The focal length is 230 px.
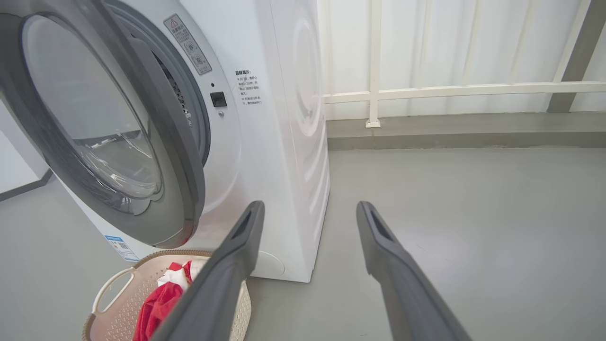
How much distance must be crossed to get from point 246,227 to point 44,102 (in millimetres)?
593

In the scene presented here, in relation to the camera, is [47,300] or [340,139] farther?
[340,139]

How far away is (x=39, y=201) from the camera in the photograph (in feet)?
4.092

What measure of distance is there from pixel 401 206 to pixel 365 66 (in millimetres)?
751

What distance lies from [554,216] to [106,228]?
130.3 cm

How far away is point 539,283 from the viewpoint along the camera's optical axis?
20.04 inches

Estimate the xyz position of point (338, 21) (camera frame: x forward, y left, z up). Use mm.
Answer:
(1065, -172, 779)

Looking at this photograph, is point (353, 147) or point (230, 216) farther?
point (353, 147)

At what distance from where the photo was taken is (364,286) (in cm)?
57.3

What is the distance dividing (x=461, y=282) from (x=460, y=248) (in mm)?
111

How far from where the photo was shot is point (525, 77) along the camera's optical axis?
1.030 m

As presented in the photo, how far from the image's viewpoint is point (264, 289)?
1.966 ft

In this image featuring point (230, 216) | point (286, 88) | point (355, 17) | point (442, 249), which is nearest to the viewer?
point (286, 88)

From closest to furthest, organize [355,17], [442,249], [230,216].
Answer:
[230,216]
[442,249]
[355,17]

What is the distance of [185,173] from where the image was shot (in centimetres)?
27.9

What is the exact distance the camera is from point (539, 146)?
0.984m

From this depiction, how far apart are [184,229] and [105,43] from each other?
24.2cm

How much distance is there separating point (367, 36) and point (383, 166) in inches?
24.25

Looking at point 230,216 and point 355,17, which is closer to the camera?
point 230,216

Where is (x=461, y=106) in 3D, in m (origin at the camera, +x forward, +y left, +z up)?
(1.208, -0.846, 0.438)

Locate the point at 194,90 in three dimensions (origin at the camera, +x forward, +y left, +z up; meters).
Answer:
(0.363, 0.168, 0.155)

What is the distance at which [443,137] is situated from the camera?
1.068 metres

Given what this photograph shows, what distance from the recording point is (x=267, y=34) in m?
0.302
